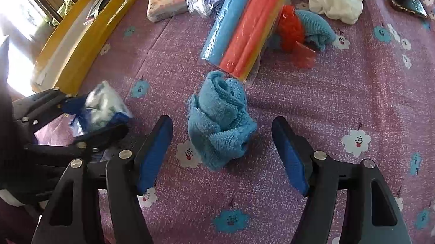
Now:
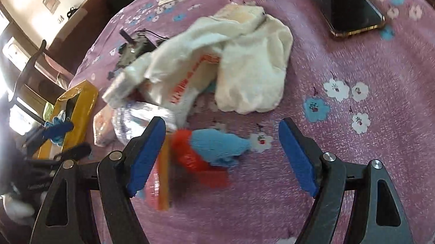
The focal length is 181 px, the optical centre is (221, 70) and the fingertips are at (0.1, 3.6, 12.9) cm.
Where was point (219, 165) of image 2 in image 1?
[315, 42]
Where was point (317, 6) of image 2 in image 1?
out of view
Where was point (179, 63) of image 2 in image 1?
out of view
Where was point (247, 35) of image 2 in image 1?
out of view
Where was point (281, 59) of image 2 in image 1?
out of view
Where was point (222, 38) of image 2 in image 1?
out of view
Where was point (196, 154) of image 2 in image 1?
[301, 24]
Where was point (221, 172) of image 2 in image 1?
[312, 50]
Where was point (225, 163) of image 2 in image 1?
[318, 42]
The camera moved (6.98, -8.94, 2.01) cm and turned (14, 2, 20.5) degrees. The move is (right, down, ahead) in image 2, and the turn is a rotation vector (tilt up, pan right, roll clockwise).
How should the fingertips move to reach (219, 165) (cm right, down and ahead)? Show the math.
Match in image 1: (315, 42)
Lens distortion: too large to triangulate
Depth by eye ≈ 12.9 cm
Right of the camera ≈ -0.2 cm
Down from the camera ≈ 7.5 cm
Offset = (right, down, depth) − fingertips = (-0.2, 7.5, 12.9) − (0.1, 3.6, 12.9) = (-0.3, 3.9, 0.0) cm
Between the fingers? no
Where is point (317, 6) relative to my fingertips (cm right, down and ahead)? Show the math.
Match in image 1: out of view, so can't triangulate
Depth by eye ≈ 19.4 cm
Right of the camera ≈ 12.0 cm
Down from the camera ≈ -8.1 cm
Offset = (right, down, depth) − fingertips = (12.0, -8.1, 19.4) − (0.1, 3.6, 12.9) = (11.9, -11.7, 6.5) cm
Between the fingers? no
